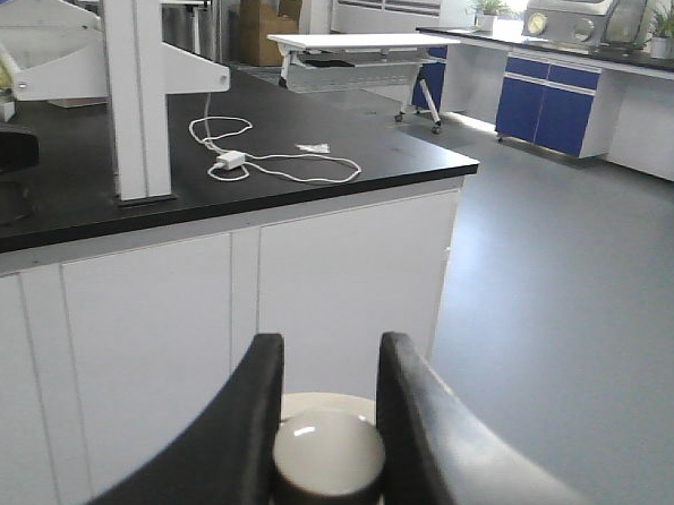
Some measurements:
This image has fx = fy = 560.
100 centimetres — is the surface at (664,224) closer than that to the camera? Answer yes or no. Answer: no
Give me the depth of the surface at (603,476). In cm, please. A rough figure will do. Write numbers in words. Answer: one hundred forty-five centimetres
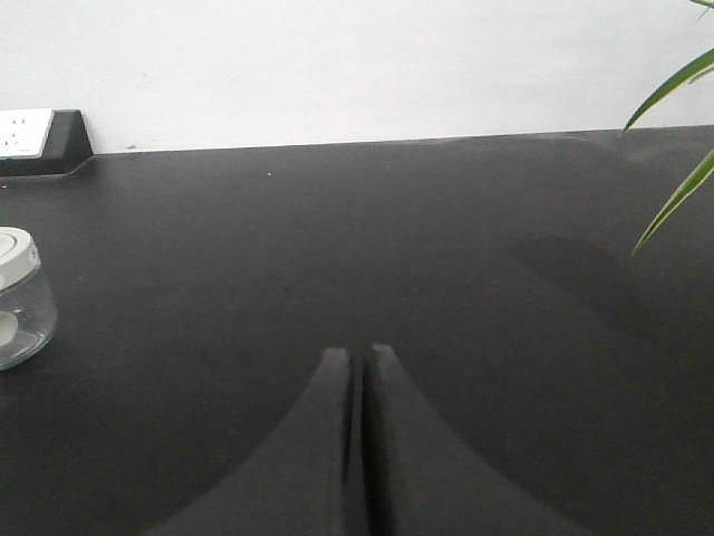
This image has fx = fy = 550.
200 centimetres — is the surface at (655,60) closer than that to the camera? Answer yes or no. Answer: yes
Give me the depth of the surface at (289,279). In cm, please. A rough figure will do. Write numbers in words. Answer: forty-nine centimetres
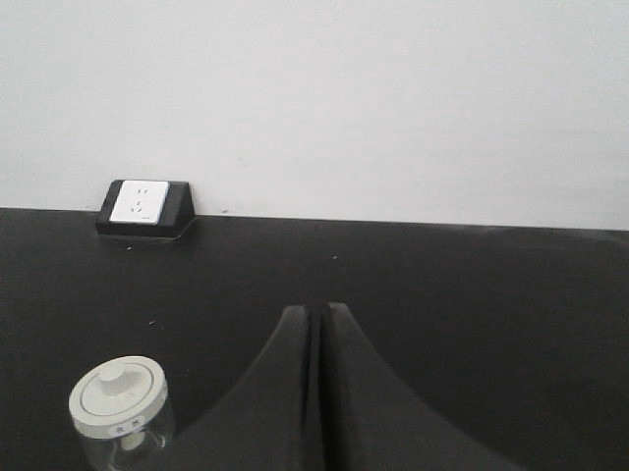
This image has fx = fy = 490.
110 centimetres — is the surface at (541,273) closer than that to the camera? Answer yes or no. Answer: yes
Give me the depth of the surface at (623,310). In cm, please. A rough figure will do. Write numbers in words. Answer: sixty-four centimetres
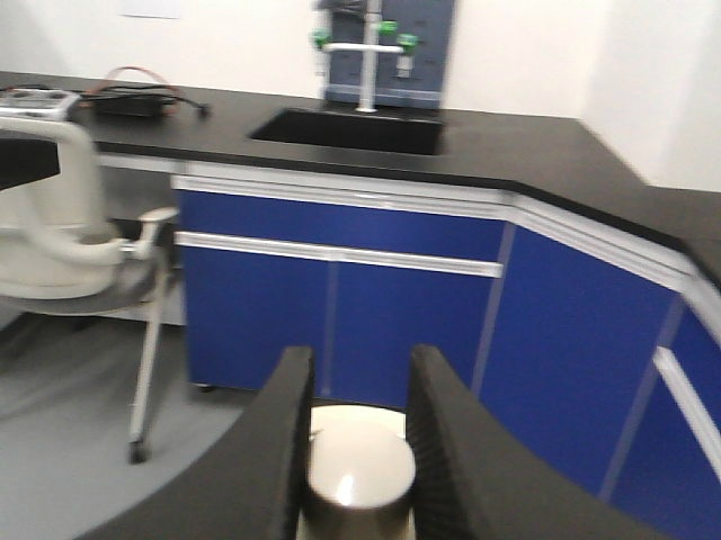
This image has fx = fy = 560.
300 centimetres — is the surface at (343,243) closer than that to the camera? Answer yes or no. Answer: yes
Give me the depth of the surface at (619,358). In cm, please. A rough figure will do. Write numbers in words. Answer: one hundred seven centimetres
